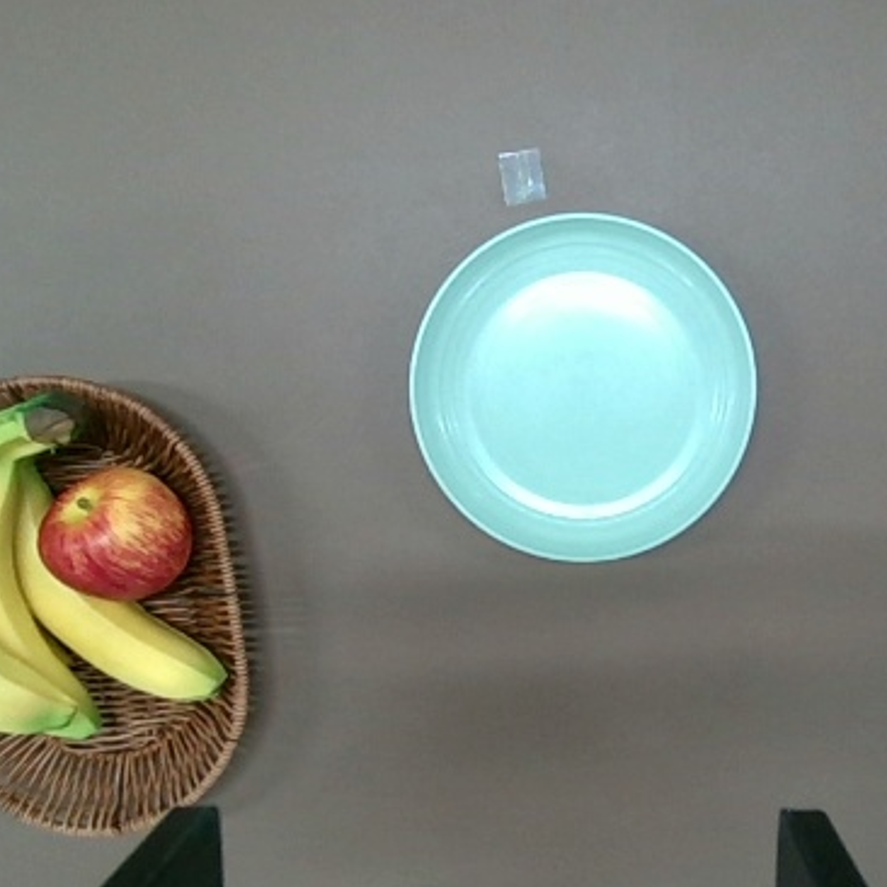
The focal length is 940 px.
<question>To line the hand up with the pale mint-green plate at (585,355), how far left or right, and how far up or down?
(A) left 2.3 centimeters, then down 9.7 centimeters
(B) right 2.3 centimeters, then down 9.7 centimeters
(C) right 2.3 centimeters, then up 9.7 centimeters
(D) left 2.3 centimeters, then up 9.7 centimeters</question>
<answer>(C) right 2.3 centimeters, then up 9.7 centimeters</answer>
<question>My fingers vs the red apple: how far apart, left to right?
(A) left 23.7 centimeters
(B) right 23.7 centimeters</question>
<answer>(A) left 23.7 centimeters</answer>
<question>Along the gripper's forward direction, how far do the fingertips have left to the pale mint-green plate?
(A) 5.2 centimeters
(B) 39.8 centimeters
(C) 20.2 centimeters
(D) 10.3 centimeters</question>
<answer>(B) 39.8 centimeters</answer>
